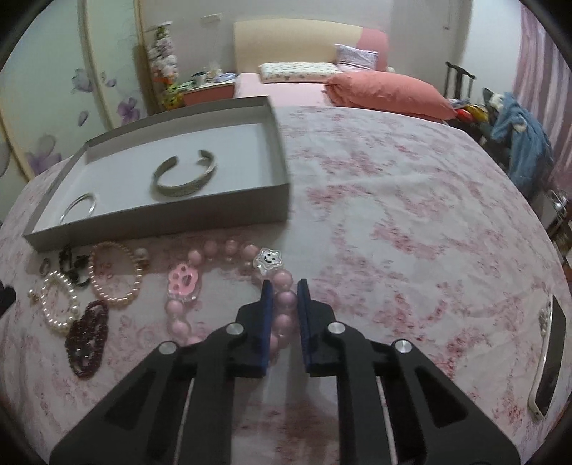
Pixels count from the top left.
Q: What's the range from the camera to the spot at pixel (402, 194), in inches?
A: 7.4 inches
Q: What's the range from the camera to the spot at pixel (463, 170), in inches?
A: 8.9 inches
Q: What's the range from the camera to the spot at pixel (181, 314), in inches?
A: 4.7 inches
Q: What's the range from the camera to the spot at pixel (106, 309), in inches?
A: 4.5 inches
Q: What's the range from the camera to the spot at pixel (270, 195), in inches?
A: 5.5 inches
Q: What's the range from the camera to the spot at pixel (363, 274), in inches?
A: 5.4 inches
